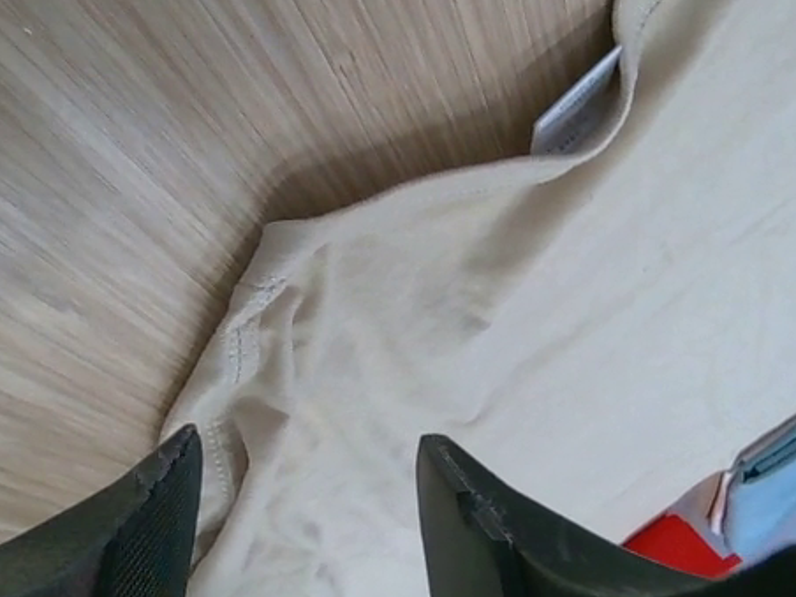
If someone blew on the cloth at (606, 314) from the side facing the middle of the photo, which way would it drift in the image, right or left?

right

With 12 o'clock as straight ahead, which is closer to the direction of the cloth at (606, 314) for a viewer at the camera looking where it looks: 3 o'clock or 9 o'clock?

3 o'clock

